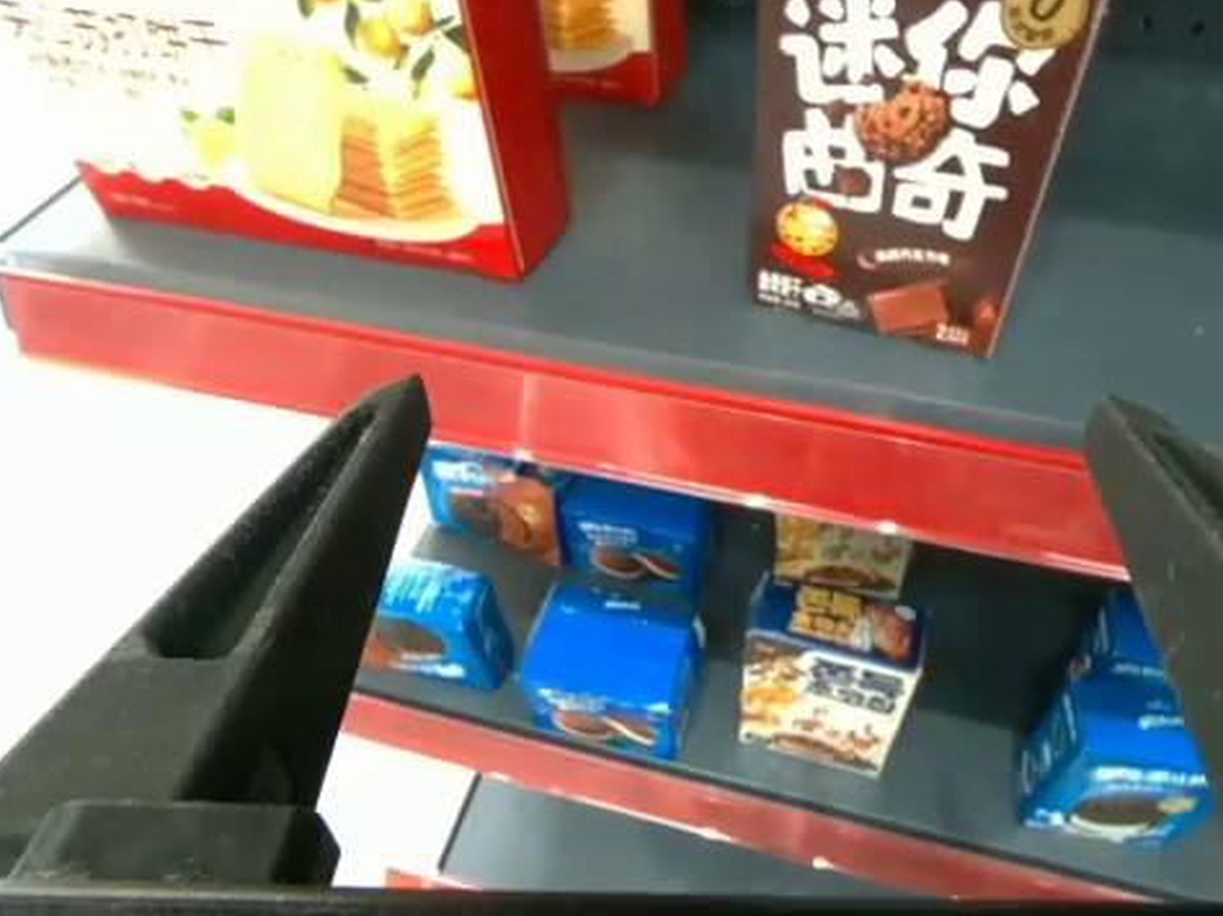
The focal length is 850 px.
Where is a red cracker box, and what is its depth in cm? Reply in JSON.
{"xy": [323, 117], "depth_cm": 28.1}
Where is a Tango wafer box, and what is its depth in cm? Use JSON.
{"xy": [594, 76], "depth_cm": 39.0}
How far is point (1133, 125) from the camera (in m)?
0.39
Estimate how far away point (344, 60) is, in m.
0.27
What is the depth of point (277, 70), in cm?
27.4
